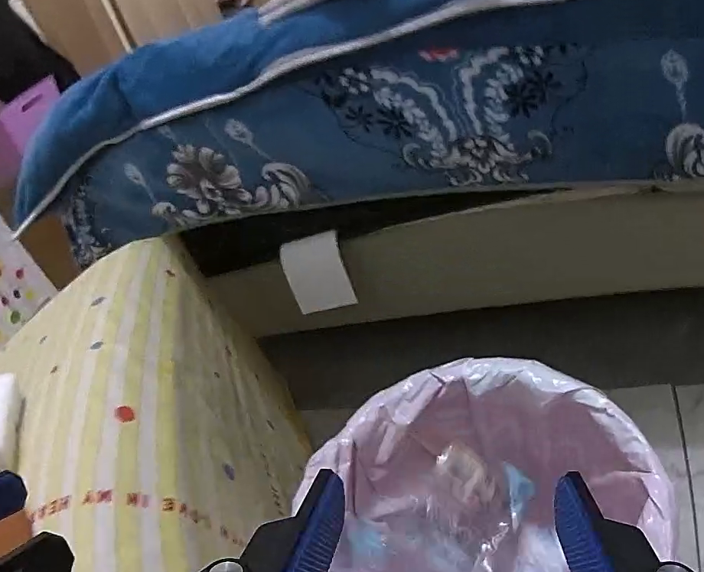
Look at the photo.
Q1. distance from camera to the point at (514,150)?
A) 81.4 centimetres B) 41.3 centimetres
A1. B)

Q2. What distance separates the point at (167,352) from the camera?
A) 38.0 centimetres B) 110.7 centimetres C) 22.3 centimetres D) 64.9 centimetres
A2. A)

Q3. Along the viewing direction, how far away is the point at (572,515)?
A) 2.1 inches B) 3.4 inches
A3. B)

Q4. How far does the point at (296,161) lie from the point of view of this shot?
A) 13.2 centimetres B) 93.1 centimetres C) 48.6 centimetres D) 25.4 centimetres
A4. C)

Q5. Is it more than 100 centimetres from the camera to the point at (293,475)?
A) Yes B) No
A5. B)

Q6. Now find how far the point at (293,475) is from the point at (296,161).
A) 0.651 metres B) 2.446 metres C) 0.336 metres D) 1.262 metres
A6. C)

